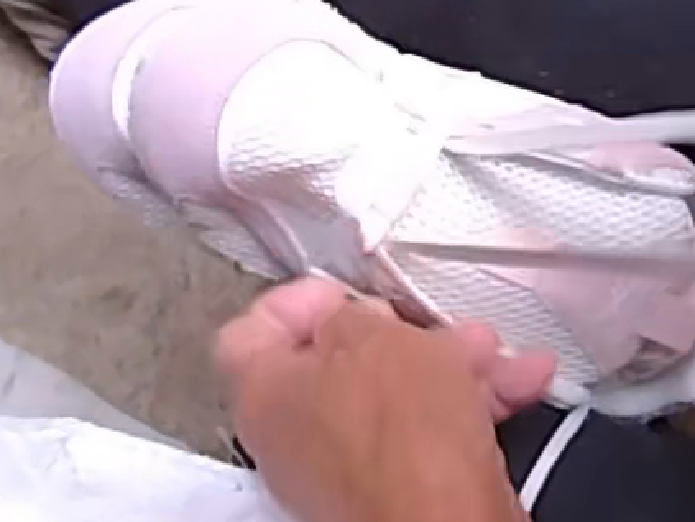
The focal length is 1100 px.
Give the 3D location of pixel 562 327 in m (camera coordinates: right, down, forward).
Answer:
(0.069, 0.021, 0.351)

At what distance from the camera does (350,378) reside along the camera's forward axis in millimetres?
281

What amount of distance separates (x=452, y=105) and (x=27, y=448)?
165 millimetres

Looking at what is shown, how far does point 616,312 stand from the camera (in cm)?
35.2

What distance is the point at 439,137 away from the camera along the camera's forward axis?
33.8 centimetres

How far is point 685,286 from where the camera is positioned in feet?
1.146

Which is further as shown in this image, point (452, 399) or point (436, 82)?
point (436, 82)

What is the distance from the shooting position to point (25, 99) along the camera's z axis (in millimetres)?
739

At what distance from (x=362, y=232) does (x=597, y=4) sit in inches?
4.28

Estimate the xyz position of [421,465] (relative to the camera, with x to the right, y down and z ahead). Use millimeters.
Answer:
(17, 47, 257)

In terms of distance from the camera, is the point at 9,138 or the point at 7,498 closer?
the point at 7,498

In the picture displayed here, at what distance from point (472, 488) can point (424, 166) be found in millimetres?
117

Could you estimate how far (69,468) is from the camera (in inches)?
12.48

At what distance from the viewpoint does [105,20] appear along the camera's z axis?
1.297 ft

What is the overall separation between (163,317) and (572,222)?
0.426m

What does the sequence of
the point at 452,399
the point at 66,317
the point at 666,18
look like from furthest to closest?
the point at 66,317 → the point at 666,18 → the point at 452,399

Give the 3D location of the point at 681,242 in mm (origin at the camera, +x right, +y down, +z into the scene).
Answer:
(107, -6, 348)

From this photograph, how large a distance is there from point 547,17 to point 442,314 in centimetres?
10.9

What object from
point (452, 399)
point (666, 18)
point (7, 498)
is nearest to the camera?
point (452, 399)

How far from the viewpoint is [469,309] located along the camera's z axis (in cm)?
34.4

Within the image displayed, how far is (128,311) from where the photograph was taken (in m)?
0.726

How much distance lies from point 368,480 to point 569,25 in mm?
182

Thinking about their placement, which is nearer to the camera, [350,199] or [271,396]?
[271,396]
